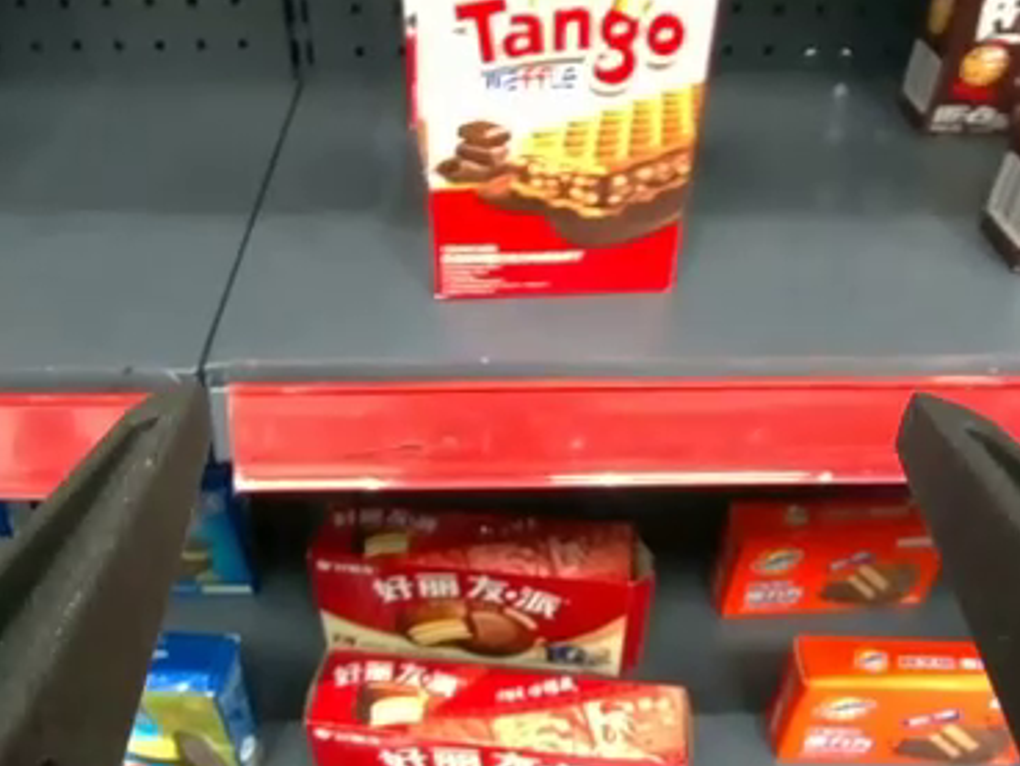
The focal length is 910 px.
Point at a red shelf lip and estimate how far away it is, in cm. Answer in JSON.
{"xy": [449, 432], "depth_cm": 32.4}
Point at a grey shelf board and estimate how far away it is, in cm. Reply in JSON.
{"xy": [847, 280], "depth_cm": 36.9}
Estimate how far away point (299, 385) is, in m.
0.318
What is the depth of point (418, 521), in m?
0.642
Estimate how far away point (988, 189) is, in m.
0.424
